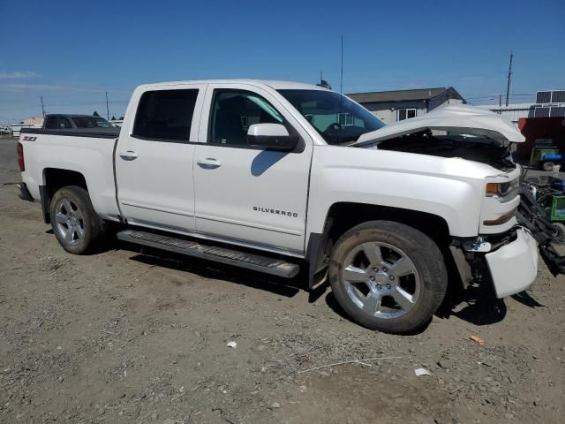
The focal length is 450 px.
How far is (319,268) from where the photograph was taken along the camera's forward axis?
3.82 m

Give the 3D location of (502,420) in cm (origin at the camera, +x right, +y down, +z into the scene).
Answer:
(128, 121, 263)

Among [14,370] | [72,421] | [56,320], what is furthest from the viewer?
[56,320]

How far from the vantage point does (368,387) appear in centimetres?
296

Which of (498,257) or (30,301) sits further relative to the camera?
(30,301)

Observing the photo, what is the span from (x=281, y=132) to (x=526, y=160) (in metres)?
19.1

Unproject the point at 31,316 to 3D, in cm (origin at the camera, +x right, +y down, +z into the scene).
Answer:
(-224, 93, 405)

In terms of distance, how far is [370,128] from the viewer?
461 cm

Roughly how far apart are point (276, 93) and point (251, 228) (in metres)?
1.24

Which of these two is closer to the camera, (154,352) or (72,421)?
(72,421)

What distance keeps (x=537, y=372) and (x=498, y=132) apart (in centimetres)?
174

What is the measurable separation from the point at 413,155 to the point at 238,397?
209 cm

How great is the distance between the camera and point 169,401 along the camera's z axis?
2.83m

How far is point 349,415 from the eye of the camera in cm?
268

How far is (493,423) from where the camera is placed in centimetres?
261

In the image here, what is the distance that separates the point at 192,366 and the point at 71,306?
1.73 meters

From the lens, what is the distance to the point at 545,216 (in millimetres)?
4695

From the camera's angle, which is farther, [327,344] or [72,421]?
[327,344]

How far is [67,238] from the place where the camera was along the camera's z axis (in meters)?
5.76

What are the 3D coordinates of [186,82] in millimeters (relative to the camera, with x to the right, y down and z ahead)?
(-975, -1316, 4621)

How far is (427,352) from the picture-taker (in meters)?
3.39

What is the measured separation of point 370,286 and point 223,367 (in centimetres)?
130

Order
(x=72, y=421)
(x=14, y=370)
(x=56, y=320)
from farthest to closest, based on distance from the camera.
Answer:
(x=56, y=320), (x=14, y=370), (x=72, y=421)
